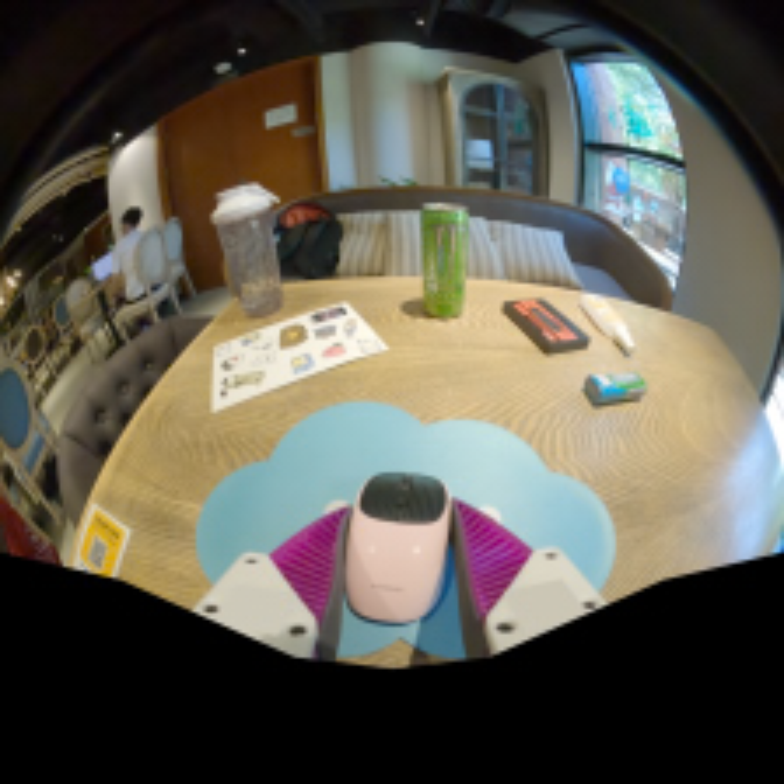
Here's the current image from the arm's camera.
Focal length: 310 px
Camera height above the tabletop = 203 mm
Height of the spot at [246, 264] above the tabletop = 95 mm
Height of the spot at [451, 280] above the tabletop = 55 mm
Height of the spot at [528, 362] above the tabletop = 0 mm
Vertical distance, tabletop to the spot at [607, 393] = 16 mm
